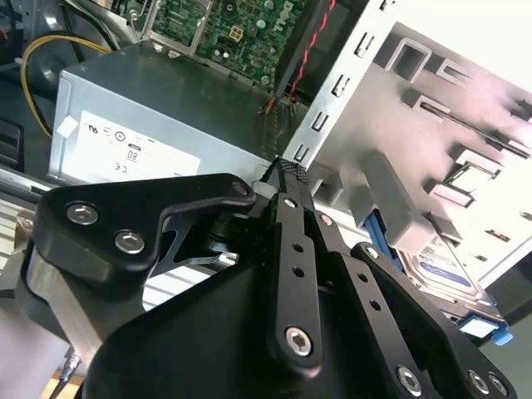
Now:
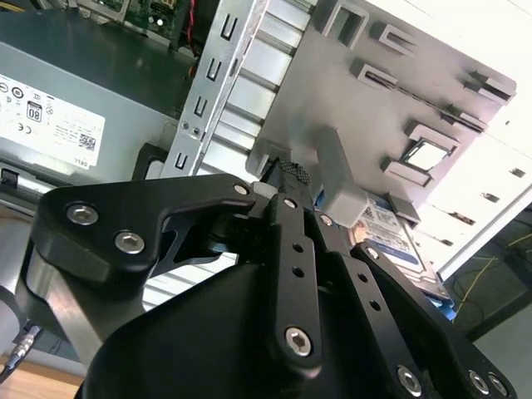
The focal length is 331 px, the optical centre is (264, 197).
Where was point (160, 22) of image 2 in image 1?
[225, 55]
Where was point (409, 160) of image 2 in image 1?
[453, 183]
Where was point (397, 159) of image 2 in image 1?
[441, 181]
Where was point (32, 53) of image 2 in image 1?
[139, 101]
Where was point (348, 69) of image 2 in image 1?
[401, 98]
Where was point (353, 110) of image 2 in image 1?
[403, 135]
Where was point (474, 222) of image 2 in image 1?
[509, 239]
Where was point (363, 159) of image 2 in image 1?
[409, 181]
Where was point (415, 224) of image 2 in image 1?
[457, 243]
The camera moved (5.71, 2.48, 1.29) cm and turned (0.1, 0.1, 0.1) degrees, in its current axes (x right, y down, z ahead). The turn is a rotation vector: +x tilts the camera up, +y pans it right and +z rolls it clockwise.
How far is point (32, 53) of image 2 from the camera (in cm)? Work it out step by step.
Match in image 1: (139, 101)
Lens distortion: small
Without the rotation = (139, 101) rotated by (-0.1, -0.1, -0.1) degrees = (138, 102)
Shift in x = 138 - 32 = 106 px
Pixels from centre = 138 - 264 = -126 px
Depth = (focal length · move right - pixels from centre · move ahead) / shift = (331 · 5.71 - (-126) · 1.29) / 106 = (1890.01 - (-162.54)) / 106 = 2052.55 / 106 = 19.4 cm
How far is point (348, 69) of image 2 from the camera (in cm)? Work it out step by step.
Match in image 1: (401, 98)
Lens distortion: small
Without the rotation = (401, 98) rotated by (-0.1, -0.1, -0.1) degrees = (400, 98)
Shift in x = 400 - 348 = 52 px
Pixels from centre = 400 - 264 = 136 px
Depth = (focal length · move right - pixels from centre · move ahead) / shift = (331 · 5.71 - 136 · 1.29) / 52 = (1890.01 - 175.44) / 52 = 1714.57 / 52 = 33.0 cm
